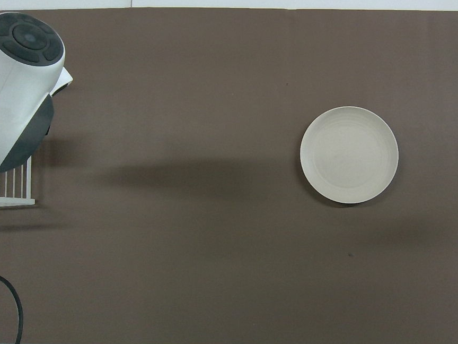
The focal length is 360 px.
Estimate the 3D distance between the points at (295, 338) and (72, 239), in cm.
56.0
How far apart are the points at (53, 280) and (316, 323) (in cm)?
59.9
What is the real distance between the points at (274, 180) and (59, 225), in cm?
51.1
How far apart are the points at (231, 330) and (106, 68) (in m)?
0.683
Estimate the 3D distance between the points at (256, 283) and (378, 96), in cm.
52.5
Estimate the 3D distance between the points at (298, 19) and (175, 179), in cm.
48.9
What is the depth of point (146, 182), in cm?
85.0
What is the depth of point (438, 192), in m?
0.850
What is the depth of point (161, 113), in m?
0.876
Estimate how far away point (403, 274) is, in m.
0.831
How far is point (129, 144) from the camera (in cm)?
85.5
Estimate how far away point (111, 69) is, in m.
0.881
